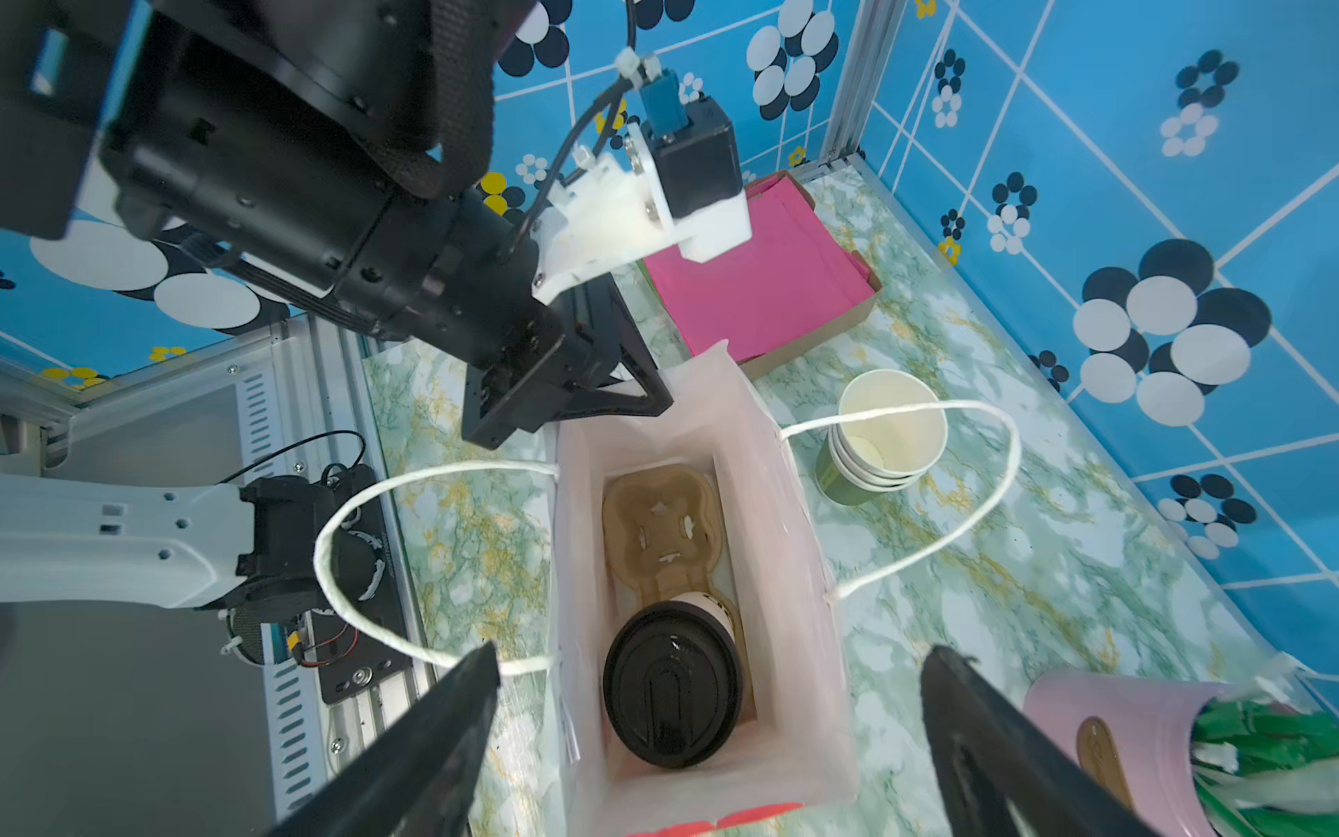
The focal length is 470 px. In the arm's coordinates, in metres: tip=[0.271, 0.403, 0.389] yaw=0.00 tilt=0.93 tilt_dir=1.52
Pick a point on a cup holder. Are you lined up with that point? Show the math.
Cup holder: at (662, 521)
Where the gripper would land, going straight down: (672, 668)
Error right in the image ≈ -0.009 m
Error up in the image ≈ 0.122 m
Image right, in the arm's axes = (cos(yaw), sin(yaw)) = (cos(0.00), sin(0.00)) = (1.000, 0.000)
Image up, in the arm's axes = (-sin(yaw), cos(yaw)) = (0.000, 1.000)
Move = error right * image right + error up * image up = -0.009 * (1.000, 0.000) + 0.122 * (0.000, 1.000) = (-0.009, 0.122) m
New position = tip + move = (0.271, 0.403) + (-0.009, 0.122) = (0.262, 0.525) m
Length of the move = sqrt((-0.009)^2 + 0.122^2) = 0.122 m
Lined up (within 0.02 m)? 0.122 >= 0.02, so no
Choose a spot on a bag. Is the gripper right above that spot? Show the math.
Bag: at (791, 507)
Where the gripper would land, going straight down: (672, 668)
Error right in the image ≈ 0.054 m
Error up in the image ≈ 0.066 m
Image right, in the arm's axes = (cos(yaw), sin(yaw)) = (cos(0.00), sin(0.00)) = (1.000, 0.000)
Image up, in the arm's axes = (-sin(yaw), cos(yaw)) = (0.000, 1.000)
Move = error right * image right + error up * image up = 0.054 * (1.000, 0.000) + 0.066 * (0.000, 1.000) = (0.054, 0.066) m
New position = tip + move = (0.271, 0.403) + (0.054, 0.066) = (0.325, 0.469) m
Length of the move = sqrt(0.054^2 + 0.066^2) = 0.085 m
Lined up (within 0.02 m)? 0.085 >= 0.02, so no
